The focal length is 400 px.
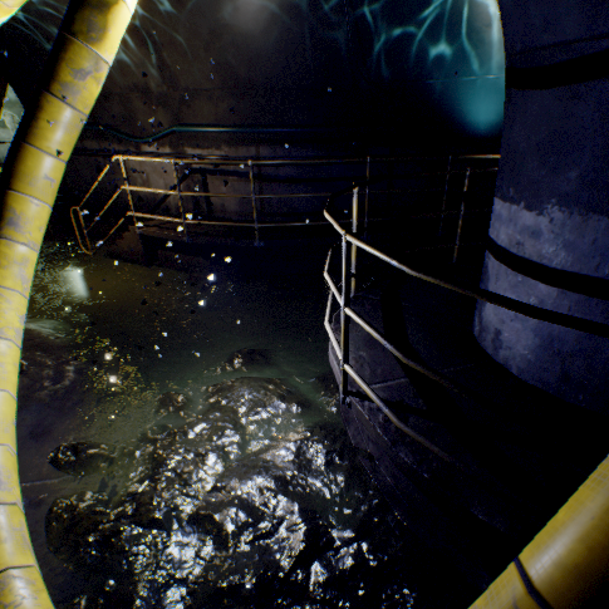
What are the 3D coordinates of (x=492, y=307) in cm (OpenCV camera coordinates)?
(162, 3, 338)

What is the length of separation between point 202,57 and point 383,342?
6.71m

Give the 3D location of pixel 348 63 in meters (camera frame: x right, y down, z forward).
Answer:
(0.75, -3.99, 7.02)

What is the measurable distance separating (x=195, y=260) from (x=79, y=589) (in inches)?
230

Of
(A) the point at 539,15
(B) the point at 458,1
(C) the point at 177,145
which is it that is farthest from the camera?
(C) the point at 177,145

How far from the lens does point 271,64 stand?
6882 millimetres

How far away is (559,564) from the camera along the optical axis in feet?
2.65

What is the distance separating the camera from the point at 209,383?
470 cm

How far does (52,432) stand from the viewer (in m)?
3.81

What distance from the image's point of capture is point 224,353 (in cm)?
553

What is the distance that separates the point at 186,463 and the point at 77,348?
2912 mm

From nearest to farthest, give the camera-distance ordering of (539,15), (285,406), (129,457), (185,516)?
(539,15)
(185,516)
(129,457)
(285,406)

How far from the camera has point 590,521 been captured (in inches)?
32.2

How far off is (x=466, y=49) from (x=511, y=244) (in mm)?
5659

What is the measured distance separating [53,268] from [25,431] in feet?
20.6

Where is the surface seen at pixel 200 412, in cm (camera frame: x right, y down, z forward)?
(-106, 112, 410)

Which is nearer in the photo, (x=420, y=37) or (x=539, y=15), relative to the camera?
(x=539, y=15)

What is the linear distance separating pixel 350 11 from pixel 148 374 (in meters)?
6.04

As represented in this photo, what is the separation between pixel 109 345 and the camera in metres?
5.54

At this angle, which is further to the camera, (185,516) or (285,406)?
(285,406)

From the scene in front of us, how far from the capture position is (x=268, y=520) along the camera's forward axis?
2.88m

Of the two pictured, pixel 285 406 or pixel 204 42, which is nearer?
pixel 285 406

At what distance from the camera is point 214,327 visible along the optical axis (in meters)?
6.26
